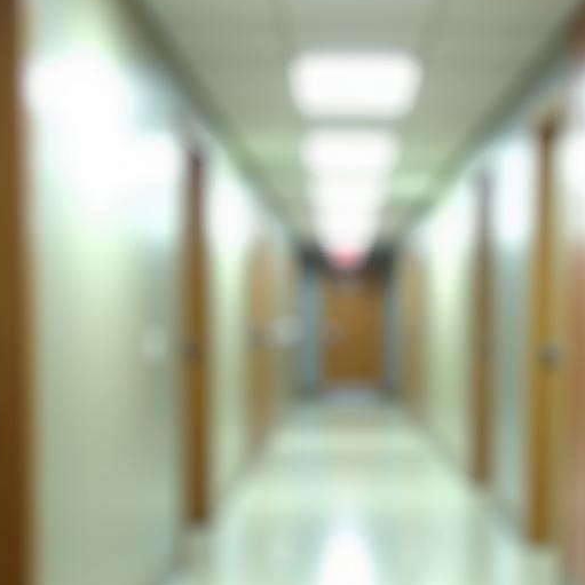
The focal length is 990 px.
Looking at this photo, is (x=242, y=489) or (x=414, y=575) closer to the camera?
(x=414, y=575)

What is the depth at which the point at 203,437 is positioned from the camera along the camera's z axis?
6152mm

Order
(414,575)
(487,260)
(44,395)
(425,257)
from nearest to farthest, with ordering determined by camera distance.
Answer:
(44,395) < (414,575) < (487,260) < (425,257)

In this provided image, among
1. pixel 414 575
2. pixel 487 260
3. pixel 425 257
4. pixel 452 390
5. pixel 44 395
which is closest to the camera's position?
pixel 44 395

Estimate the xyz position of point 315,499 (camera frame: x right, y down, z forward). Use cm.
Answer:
(17, 151, 715)

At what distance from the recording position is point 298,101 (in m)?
6.33

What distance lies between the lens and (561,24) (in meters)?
4.63

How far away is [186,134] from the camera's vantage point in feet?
18.1

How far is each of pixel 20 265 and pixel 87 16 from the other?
1175mm

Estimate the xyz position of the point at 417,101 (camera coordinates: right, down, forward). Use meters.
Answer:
(0.78, -1.17, 6.26)

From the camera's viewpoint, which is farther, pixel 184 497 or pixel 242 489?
pixel 242 489

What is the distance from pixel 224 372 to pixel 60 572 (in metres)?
4.17

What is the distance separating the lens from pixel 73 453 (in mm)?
3187

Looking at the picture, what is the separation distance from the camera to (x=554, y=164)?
546 centimetres

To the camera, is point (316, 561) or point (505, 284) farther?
point (505, 284)

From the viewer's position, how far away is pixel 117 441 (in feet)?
12.5

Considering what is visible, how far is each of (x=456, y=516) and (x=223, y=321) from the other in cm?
215

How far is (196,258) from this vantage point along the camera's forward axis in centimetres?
625

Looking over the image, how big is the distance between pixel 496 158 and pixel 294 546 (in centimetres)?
292

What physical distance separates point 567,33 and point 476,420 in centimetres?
370

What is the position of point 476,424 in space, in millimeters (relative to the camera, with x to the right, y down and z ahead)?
(1440, 1027, 7640)

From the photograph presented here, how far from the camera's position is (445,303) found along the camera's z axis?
971 cm

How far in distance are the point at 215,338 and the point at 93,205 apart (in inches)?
125
